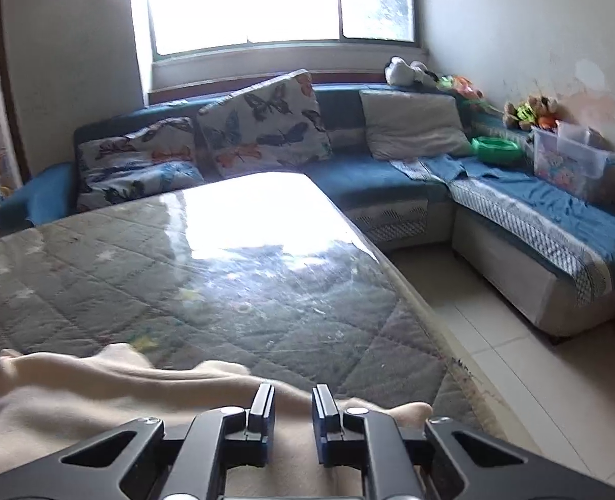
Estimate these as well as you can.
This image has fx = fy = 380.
Find out if the surface at [467, 347] is farther than 190 centimetres from the camera
Reply YES or NO.
NO.
Find out if the surface at [421, 454] is farther than 20 centimetres from the camera
Reply YES or NO.
NO.
Find out if the surface at [222, 198] is farther than 30 centimetres from the camera
Reply YES or NO.
YES.
Find out if the surface at [384, 200] is farther than 60 centimetres from the camera
Reply YES or NO.
YES.
Find out if the surface at [591, 115] is farther than 73 centimetres from the camera
Reply YES or NO.
YES.
Find out if the surface at [191, 193] is farther than 30 centimetres from the camera
Reply YES or NO.
YES.
Let me check the distance from the surface at [334, 48] to the surface at [222, 198]. Measure in centimetres. Round it. Reply in plain English.
I'd say 248 centimetres.
